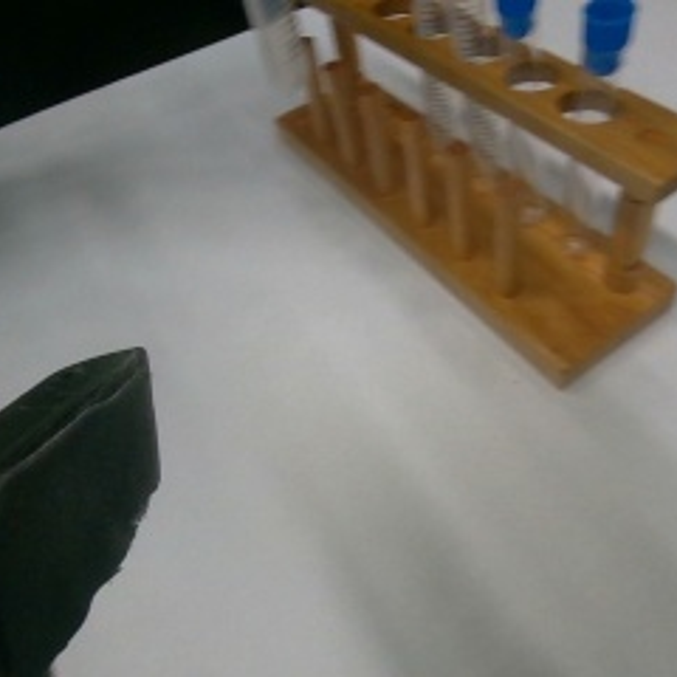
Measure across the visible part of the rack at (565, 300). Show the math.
Real size ≈ 9.8 cm
Edge pixels: (434, 272), (534, 54)
Size in pixels = √((534 − 434)² + (272 − 54)²) = 240 px
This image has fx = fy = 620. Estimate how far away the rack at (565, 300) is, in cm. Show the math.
Distance from the camera = focal length × real size ÷ size in pixels = 620 × 9.8 ÷ 240 = 25.3 cm
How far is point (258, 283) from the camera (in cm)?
30.6
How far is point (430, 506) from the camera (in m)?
0.22
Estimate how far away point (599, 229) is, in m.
0.27
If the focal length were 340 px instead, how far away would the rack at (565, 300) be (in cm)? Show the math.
Distance from the camera = focal length × real size ÷ size in pixels = 340 × 9.8 ÷ 240 = 13.9 cm
